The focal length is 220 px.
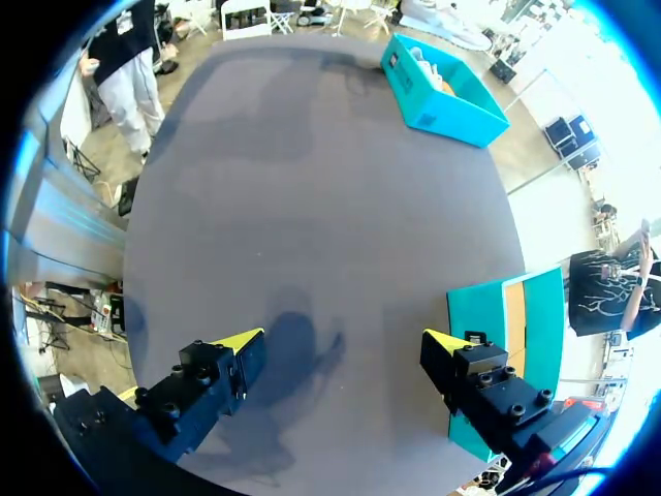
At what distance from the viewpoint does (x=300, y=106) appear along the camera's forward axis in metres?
0.41

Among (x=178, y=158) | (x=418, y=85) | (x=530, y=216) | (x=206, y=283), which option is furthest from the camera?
(x=530, y=216)

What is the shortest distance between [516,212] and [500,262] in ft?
6.08

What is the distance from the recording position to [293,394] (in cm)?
29.5

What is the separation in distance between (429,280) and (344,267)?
166 mm

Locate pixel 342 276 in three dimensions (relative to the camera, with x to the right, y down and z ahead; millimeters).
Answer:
(-5, 36, 355)

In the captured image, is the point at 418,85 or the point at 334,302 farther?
the point at 418,85

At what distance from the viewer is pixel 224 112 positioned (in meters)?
0.37

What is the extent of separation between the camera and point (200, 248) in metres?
0.31

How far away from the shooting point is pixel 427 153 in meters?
0.46

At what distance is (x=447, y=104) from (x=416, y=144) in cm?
13.3

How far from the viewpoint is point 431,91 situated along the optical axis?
1.144 ft

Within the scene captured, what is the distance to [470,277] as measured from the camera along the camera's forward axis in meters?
0.41

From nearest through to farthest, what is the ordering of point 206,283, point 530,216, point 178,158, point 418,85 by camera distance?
point 206,283 → point 178,158 → point 418,85 → point 530,216

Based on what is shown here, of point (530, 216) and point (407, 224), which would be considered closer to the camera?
point (407, 224)

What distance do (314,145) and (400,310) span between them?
1.173 ft

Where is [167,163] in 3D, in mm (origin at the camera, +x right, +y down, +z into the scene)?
(-379, -193, 318)

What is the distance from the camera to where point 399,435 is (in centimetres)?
31.0

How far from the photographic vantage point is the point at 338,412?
0.30 meters

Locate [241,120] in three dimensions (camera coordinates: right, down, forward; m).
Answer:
(-0.231, -0.297, 0.376)

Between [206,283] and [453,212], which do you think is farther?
[453,212]

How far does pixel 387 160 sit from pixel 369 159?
0.04m

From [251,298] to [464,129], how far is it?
0.64 m
